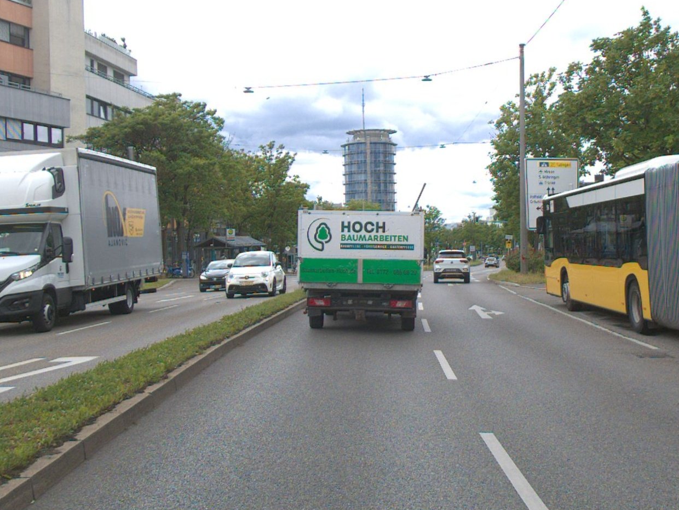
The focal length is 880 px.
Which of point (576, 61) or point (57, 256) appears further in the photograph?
point (576, 61)

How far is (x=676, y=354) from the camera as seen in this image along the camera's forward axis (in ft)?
43.0

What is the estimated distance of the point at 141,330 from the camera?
56.0ft

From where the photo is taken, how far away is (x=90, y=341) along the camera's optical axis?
50.0ft

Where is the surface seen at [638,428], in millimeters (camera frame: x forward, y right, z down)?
(7650, 2585, 1431)

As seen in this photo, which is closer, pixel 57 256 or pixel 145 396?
pixel 145 396

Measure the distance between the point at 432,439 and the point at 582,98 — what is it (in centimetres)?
1946

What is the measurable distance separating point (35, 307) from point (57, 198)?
2.41 metres

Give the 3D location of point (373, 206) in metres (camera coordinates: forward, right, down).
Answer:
(14.69, 0.56, -0.77)

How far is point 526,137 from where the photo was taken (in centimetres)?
4338

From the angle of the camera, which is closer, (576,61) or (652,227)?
(652,227)

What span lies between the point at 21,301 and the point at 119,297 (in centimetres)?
562

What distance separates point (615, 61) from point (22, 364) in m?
19.1

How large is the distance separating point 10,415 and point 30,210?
1234 cm

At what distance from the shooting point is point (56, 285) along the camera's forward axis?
18072mm

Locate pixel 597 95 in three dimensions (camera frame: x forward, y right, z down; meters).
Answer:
(24.88, 7.31, -4.28)

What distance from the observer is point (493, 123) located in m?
46.5

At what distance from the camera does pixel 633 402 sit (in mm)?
8938

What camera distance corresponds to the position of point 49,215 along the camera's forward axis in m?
18.6

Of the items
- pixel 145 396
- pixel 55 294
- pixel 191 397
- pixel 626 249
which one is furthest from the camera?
pixel 626 249

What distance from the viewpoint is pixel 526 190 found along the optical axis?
38091mm

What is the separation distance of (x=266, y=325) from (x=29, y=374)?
5549 millimetres

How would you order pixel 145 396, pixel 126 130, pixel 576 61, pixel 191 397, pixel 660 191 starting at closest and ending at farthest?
pixel 145 396
pixel 191 397
pixel 660 191
pixel 576 61
pixel 126 130
